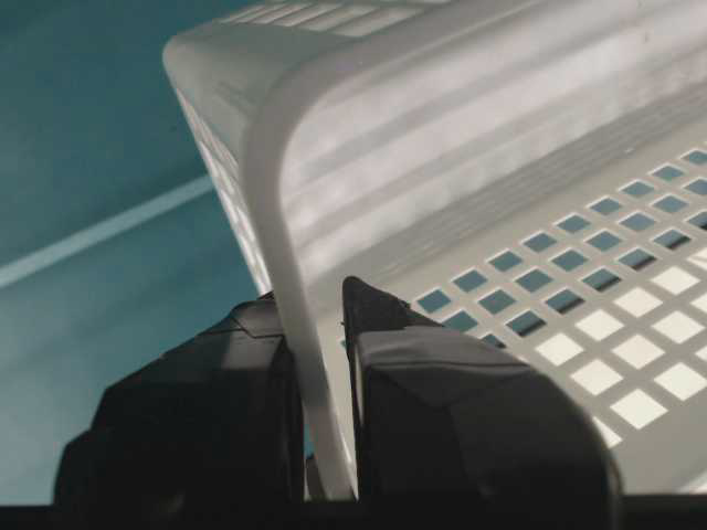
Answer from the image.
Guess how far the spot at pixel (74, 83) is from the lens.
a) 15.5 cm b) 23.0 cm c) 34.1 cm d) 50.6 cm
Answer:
d
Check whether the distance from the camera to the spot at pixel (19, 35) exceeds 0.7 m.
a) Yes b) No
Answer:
b
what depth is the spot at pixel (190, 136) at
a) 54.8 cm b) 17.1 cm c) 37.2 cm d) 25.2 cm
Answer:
a
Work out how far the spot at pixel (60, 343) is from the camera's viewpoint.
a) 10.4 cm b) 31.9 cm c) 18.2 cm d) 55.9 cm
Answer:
d
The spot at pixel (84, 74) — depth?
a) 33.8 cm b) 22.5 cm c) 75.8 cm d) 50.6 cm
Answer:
d
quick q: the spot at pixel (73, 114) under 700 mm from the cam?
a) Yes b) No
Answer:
a
